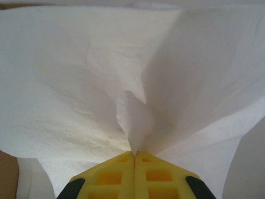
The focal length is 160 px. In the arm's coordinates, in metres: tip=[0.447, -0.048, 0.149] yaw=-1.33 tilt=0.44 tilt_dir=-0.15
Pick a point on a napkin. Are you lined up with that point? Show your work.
Napkin: pixel (124, 83)
Spot straight below the gripper: (122, 129)
Offset right in the picture ≈ 0.002 m
Offset up in the picture ≈ 0.048 m
Picture right, in the arm's axes = (cos(yaw), sin(yaw)) = (cos(-1.33), sin(-1.33)) = (0.238, -0.971)
Picture up, in the arm's axes = (-sin(yaw), cos(yaw)) = (0.971, 0.238)
Move = offset right × picture right + offset up × picture up = 0.002 × (0.238, -0.971) + 0.048 × (0.971, 0.238) = (0.047, 0.009) m
Goal = tip + move = (0.447, -0.048) + (0.047, 0.009) = (0.494, -0.039) m
Distance to move = √(0.047² + 0.009²) = 0.048 m
Lined up (within 0.02 m)? 0.048 ≥ 0.02, so no
